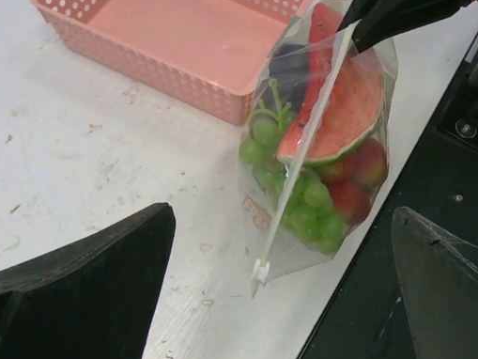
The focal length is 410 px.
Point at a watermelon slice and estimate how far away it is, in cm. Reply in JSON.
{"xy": [354, 107], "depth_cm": 28.8}
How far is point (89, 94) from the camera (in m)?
0.520
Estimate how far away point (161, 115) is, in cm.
51.9
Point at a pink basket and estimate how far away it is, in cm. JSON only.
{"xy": [182, 10], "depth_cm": 59.5}
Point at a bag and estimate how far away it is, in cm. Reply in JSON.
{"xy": [316, 143], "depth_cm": 26.8}
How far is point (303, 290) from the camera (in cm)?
44.9
